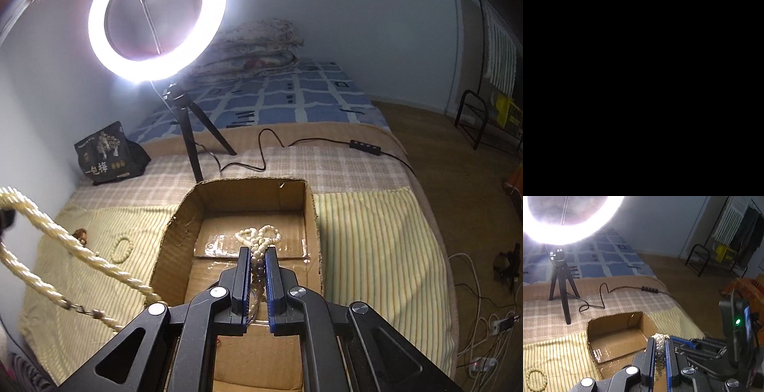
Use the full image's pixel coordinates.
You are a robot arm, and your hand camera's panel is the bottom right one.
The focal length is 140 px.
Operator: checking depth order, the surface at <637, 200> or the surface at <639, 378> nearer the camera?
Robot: the surface at <639, 378>
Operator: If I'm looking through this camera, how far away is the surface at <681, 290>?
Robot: 4.6 ft
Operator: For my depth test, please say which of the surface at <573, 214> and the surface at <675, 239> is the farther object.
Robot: the surface at <675, 239>
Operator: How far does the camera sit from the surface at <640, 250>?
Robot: 6.1 ft
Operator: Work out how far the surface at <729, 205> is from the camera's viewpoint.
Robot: 4.4 ft
